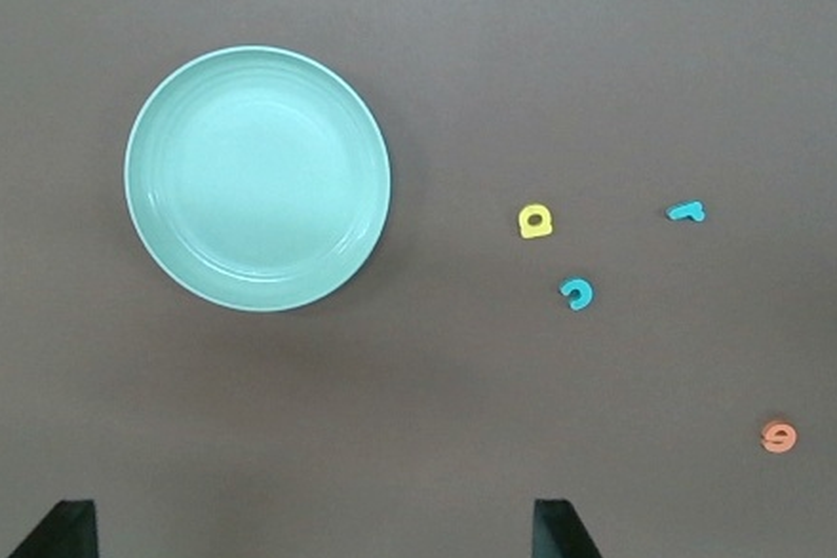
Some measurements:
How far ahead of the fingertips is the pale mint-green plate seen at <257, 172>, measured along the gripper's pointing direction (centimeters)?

40.9

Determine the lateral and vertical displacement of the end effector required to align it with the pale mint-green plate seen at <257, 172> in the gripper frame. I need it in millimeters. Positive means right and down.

-71, -76

